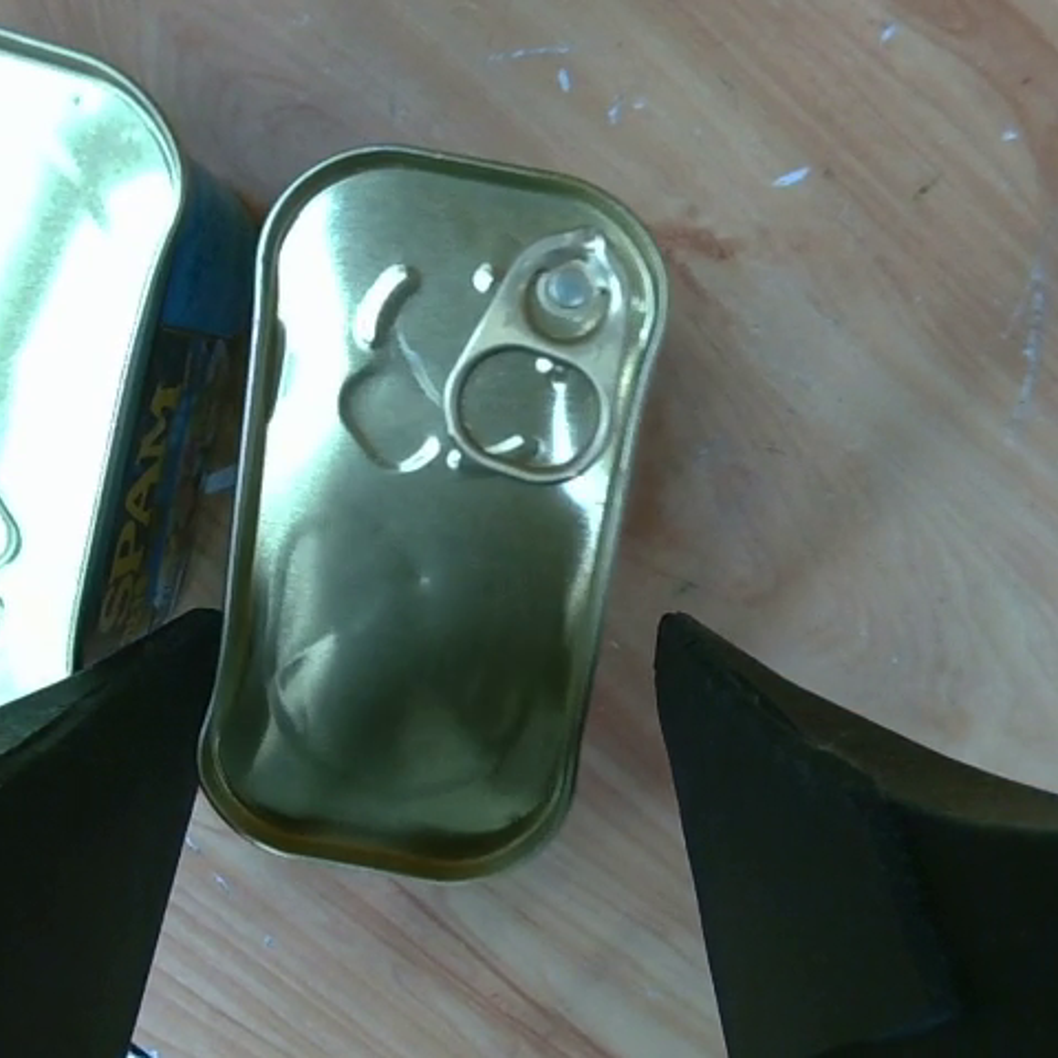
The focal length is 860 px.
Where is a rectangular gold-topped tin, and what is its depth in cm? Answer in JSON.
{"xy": [463, 314], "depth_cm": 11.3}
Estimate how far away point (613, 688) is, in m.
0.173
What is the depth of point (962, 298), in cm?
16.1
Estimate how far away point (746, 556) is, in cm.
16.9
